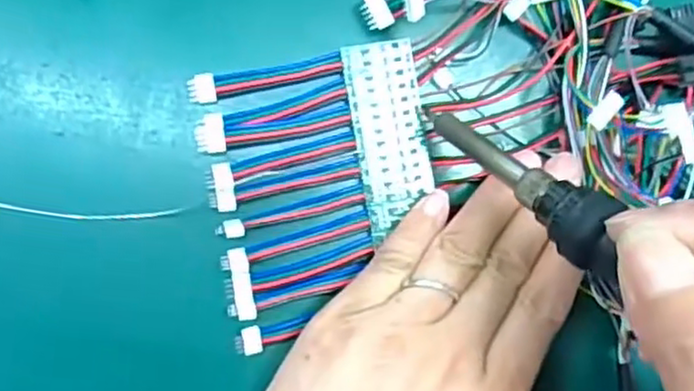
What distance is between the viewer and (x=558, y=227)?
19.9 centimetres

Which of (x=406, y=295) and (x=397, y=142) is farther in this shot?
(x=397, y=142)

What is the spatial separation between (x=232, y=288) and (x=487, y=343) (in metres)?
0.09

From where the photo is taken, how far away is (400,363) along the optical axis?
0.22m

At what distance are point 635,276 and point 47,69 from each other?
0.650 ft

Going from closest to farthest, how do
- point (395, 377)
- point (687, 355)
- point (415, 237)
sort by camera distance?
point (687, 355) → point (395, 377) → point (415, 237)

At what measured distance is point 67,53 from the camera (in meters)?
0.24

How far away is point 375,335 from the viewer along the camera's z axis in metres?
0.22

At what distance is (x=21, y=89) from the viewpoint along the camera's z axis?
240 mm

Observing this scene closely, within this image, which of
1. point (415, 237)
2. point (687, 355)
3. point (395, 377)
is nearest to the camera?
point (687, 355)

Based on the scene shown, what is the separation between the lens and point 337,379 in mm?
221

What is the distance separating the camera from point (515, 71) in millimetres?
269

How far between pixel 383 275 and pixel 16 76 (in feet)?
0.47

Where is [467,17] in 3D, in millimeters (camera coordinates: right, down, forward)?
(44, -66, 260)

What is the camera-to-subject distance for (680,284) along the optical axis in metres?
0.16

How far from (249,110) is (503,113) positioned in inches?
3.75

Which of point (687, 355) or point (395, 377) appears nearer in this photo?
point (687, 355)

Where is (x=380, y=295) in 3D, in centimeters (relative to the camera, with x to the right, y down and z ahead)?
(1.1, 3.3, 23.5)

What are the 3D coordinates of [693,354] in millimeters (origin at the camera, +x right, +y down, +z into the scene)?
(78, 36, 159)

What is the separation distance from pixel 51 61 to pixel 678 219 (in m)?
0.20

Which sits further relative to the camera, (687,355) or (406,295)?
(406,295)

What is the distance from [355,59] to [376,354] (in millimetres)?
104

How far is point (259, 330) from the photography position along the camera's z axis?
0.803 feet
